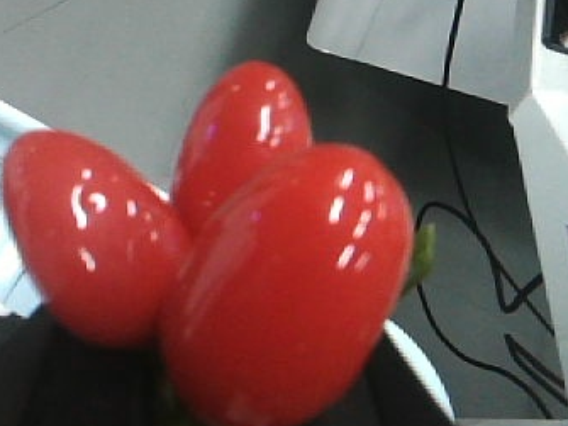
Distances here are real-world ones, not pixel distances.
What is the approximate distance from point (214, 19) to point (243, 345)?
1.361 meters

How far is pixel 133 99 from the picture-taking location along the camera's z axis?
128.9 cm

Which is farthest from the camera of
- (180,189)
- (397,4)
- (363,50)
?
(363,50)

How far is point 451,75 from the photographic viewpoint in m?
0.924

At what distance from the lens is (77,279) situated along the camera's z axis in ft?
0.280

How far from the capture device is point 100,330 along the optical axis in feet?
0.290

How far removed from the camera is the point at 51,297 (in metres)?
0.087

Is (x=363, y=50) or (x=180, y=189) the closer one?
(x=180, y=189)

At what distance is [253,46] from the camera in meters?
1.381

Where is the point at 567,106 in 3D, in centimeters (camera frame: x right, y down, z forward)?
(13.0, -5.0, 39.7)

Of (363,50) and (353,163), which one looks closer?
(353,163)

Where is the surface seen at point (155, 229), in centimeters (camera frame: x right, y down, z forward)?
(-1.4, 0.2, 8.8)

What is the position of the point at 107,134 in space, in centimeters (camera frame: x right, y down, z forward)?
(-26.8, -11.7, 124.6)

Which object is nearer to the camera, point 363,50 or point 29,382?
point 29,382

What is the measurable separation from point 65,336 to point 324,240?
0.034 meters

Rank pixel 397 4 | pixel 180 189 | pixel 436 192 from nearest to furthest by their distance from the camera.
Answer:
pixel 180 189, pixel 397 4, pixel 436 192

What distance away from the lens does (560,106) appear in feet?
1.299

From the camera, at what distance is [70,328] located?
9.0 cm

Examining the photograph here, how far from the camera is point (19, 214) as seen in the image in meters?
0.087

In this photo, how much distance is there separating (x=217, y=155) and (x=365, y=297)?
0.032 m

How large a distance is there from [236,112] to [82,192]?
0.98 inches

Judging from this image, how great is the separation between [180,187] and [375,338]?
0.033 m
